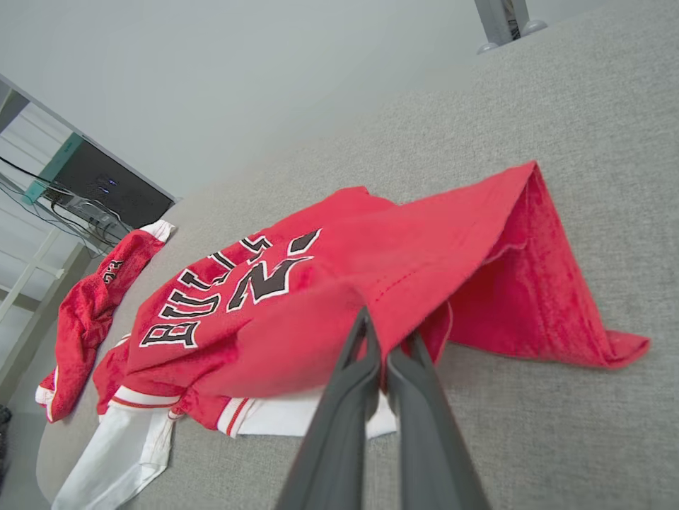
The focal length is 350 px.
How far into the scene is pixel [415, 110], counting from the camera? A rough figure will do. 0.32 m, roughly.
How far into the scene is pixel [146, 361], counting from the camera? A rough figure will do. 0.27 m, roughly.
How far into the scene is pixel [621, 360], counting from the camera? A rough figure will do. 0.12 m, roughly.
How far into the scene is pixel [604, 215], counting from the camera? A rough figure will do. 0.16 m, roughly.
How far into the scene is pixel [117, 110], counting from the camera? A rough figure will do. 0.89 m, roughly.
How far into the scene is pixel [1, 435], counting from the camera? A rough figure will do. 1.93 m, roughly.
